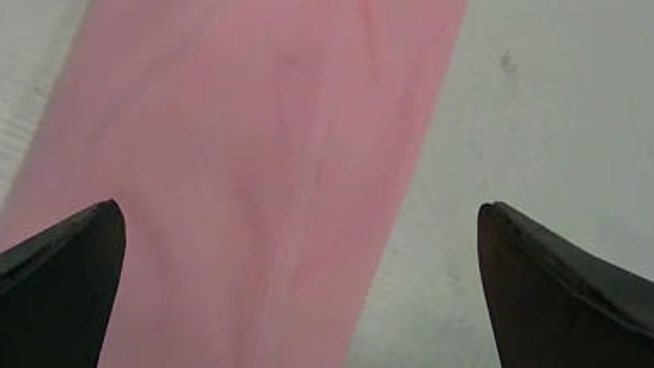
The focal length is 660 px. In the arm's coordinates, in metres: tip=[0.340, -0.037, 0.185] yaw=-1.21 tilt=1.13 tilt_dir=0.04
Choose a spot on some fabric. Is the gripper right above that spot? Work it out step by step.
Fabric: at (244, 96)
Spot straight below the gripper: (101, 222)
Gap right in the image ≈ 0.066 m
Gap up in the image ≈ 0.064 m
Image right, in the arm's axes = (cos(yaw), sin(yaw)) = (cos(-1.21), sin(-1.21)) = (0.353, -0.936)
Image up, in the arm's axes = (-sin(yaw), cos(yaw)) = (0.936, 0.353)
Move = gap right × image right + gap up × image up = 0.066 × (0.353, -0.936) + 0.064 × (0.936, 0.353) = (0.083, -0.039) m
New position = tip + move = (0.340, -0.037) + (0.083, -0.039) = (0.423, -0.076) m
Distance to move = √(0.083² + (-0.039)²) = 0.092 m
Lined up (within 0.02 m)? 0.092 ≥ 0.02, so no
